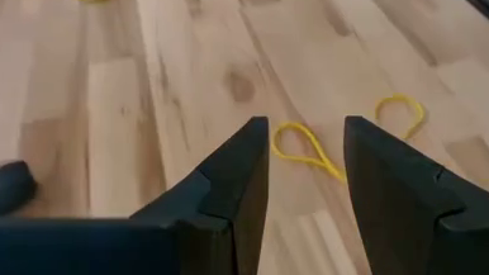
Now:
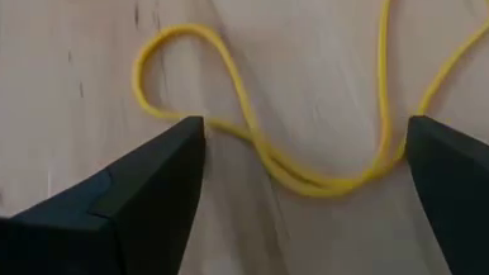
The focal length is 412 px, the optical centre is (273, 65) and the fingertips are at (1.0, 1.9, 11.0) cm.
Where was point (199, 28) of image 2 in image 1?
[296, 124]
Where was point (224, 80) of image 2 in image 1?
[309, 143]
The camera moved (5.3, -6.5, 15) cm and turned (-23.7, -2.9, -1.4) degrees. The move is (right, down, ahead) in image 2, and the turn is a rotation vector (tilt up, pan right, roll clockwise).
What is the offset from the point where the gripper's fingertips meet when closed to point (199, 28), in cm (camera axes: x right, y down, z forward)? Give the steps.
Match in image 1: (296, 124)
Lens distortion: small
With the camera's turn undone = (296, 124) rotated by (23.7, 2.9, 1.4) degrees = (319, -49)
Shift in x = 319 - 199 = 120 px
Pixels from centre = 319 - 273 = 46 px
Depth = (focal length · move right - pixels from centre · move ahead) / shift = (412 · 5.3 - 46 · 15) / 120 = (2183.6 - 690) / 120 = 1493.6 / 120 = 12.4 cm
Right of the camera = (x - centre x) · depth / focal length = (199 - 273) · 12.4 / 412 = -2.2 cm
Down from the camera = (y - centre y) · depth / focal length = (28 - 65) · 12.4 / 412 = -1.1 cm
From the fingertips = (right, down, depth) - fingertips = (-2.2, -1.1, 12.4) - (1.0, 1.9, 11.0) = (-3.2, -3.0, 1.4) cm
Between the fingers? no
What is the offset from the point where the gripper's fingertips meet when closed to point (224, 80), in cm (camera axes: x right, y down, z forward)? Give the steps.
Match in image 1: (309, 143)
Lens distortion: small
With the camera's turn undone = (309, 143) rotated by (23.7, 2.9, 1.4) degrees = (331, -29)
Shift in y = -29 - 80 = -109 px
Pixels from centre = -29 - 65 = -94 px
Depth = (focal length · move down - pixels from centre · move ahead) / shift = (412 · (-6.5) - (-94) · 15) / (-109) = (-2678 - (-1410)) / (-109) = -1268 / (-109) = 11.6 cm
Right of the camera = (x - centre x) · depth / focal length = (224 - 273) · 11.6 / 412 = -1.4 cm
Down from the camera = (y - centre y) · depth / focal length = (80 - 65) · 11.6 / 412 = 0.4 cm
From the fingertips = (right, down, depth) - fingertips = (-1.4, 0.4, 11.6) - (1.0, 1.9, 11.0) = (-2.4, -1.5, 0.6) cm
Between the fingers? maybe
